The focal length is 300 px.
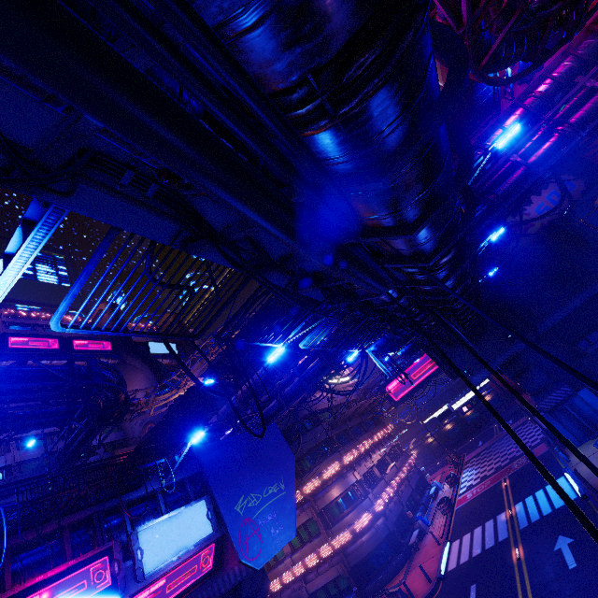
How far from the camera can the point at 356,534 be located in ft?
84.6

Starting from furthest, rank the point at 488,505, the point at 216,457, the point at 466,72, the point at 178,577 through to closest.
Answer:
the point at 488,505
the point at 216,457
the point at 178,577
the point at 466,72

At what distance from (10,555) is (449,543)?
2785 centimetres

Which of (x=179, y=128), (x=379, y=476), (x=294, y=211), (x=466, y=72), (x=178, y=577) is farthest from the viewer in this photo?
(x=379, y=476)

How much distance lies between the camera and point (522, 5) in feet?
35.0

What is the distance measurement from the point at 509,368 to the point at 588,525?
3061 centimetres

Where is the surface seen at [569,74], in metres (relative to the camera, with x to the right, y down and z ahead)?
(15.78, -13.11, 17.44)

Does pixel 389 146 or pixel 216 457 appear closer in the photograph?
pixel 389 146

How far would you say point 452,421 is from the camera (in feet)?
209

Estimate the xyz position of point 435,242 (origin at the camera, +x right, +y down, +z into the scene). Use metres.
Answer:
(2.46, -1.02, 5.38)

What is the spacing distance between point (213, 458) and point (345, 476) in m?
18.0

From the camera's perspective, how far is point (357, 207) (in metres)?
3.99

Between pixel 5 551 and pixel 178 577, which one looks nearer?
pixel 5 551

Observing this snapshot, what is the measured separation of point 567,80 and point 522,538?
27166 millimetres

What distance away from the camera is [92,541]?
10.6 metres

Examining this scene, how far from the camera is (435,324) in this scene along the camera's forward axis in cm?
1623

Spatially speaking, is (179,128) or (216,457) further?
(216,457)

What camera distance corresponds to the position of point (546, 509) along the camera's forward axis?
18.8m

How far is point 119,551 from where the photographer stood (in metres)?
10.4

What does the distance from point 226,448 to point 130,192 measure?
16.8m

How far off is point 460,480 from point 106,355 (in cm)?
5665

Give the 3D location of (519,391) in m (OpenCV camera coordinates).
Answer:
(43.31, 18.11, 58.84)

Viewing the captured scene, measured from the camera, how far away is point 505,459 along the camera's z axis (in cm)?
3209
